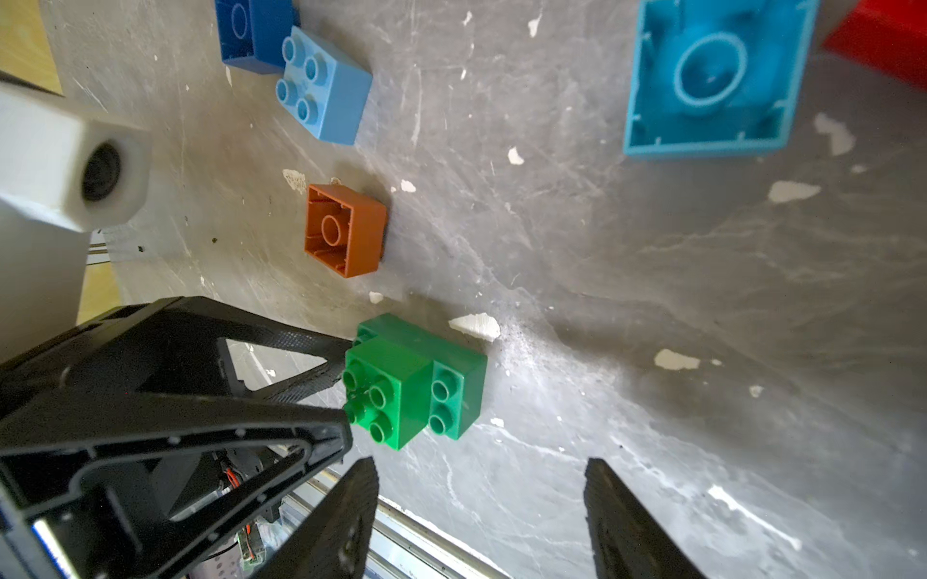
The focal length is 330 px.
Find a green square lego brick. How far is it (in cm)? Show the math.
Pixel: (387, 375)
Edges: (345, 389), (430, 399)
Size in pixels = sqrt((430 - 345)**2 + (399 - 389)**2) = 86 px
Real size ~ 3.5 cm
Distance = focal length * real size / size in pixels = 330 * 3.5 / 86 = 13.4 cm
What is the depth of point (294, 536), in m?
0.066
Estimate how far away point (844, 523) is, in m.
0.095
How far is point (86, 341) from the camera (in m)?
0.121
